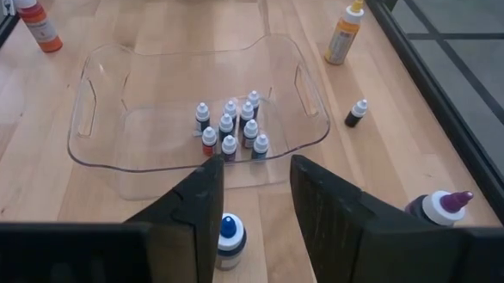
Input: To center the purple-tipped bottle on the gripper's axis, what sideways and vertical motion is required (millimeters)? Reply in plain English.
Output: Needs 180 mm right and 101 mm down to point at the purple-tipped bottle.
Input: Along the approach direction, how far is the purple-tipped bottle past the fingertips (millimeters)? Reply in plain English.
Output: Around 116 mm forward.
